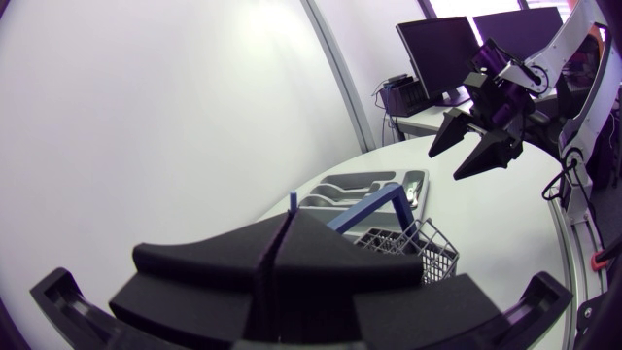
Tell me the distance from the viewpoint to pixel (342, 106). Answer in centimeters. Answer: 130.0 centimeters
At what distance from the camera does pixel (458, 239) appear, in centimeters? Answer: 31.9 centimeters
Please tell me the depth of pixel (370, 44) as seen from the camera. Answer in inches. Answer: 73.7 inches
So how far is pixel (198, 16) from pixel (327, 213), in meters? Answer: 0.879 meters
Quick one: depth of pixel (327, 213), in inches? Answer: 21.7 inches
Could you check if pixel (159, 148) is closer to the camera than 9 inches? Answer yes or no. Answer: no
